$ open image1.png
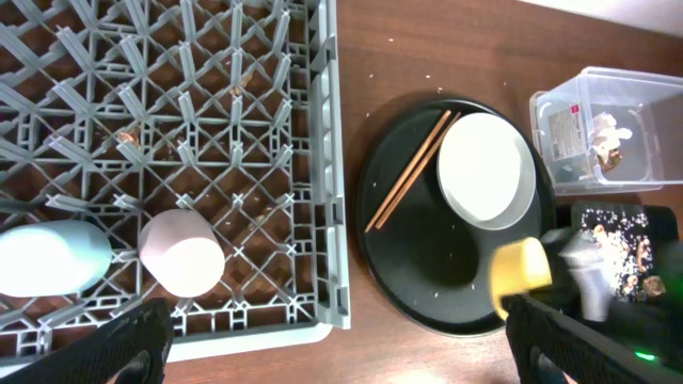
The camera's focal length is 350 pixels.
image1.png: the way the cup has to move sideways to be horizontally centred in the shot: right.
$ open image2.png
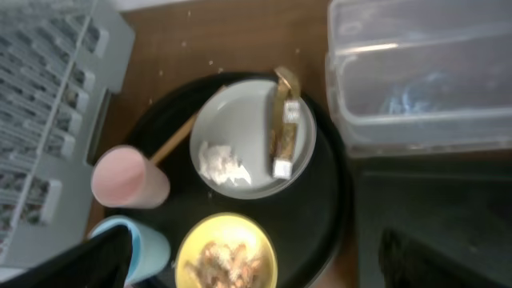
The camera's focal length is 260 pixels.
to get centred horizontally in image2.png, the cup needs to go right.
